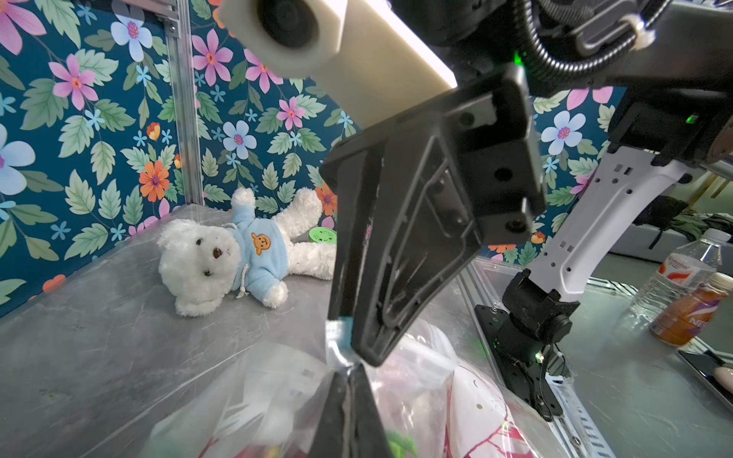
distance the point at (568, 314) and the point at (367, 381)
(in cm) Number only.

44.7

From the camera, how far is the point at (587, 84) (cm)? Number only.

17.1

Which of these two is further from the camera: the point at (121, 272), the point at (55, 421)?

point at (121, 272)

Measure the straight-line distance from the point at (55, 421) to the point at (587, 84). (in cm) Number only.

55.9

